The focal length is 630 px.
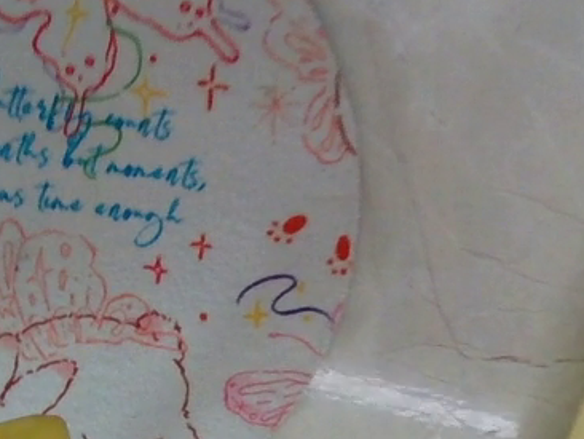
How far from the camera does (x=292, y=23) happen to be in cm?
13.8

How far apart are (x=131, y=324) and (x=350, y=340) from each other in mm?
55

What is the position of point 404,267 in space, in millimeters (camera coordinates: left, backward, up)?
(-28, -153, -12)

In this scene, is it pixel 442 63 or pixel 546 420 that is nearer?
pixel 442 63

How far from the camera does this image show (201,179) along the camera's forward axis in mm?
149

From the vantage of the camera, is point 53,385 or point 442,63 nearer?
point 442,63

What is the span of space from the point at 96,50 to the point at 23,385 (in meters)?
0.087

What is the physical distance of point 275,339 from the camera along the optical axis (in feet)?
0.520

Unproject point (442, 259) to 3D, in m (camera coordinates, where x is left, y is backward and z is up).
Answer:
(-0.037, -0.152, -0.010)

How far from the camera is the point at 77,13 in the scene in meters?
0.140

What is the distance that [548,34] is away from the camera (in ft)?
0.448

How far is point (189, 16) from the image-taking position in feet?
0.456

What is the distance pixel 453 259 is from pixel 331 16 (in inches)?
2.53

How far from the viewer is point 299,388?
16.2cm

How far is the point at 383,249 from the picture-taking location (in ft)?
0.498

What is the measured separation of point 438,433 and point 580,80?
0.316 feet

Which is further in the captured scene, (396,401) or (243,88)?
(396,401)

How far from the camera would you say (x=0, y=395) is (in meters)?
0.166

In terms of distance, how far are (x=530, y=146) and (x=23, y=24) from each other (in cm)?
11.8

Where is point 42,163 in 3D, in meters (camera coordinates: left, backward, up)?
(0.058, -0.149, 0.013)
